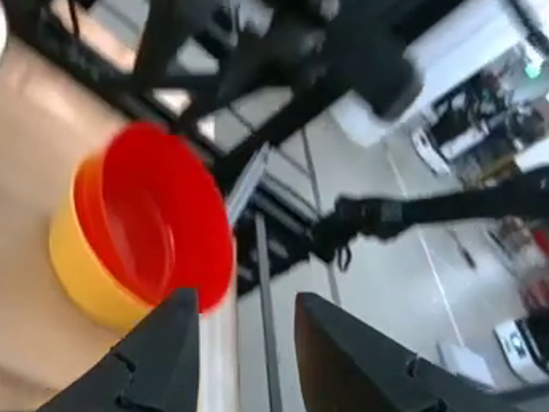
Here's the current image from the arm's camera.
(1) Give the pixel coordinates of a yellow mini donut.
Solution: This photo doesn't show any yellow mini donut.
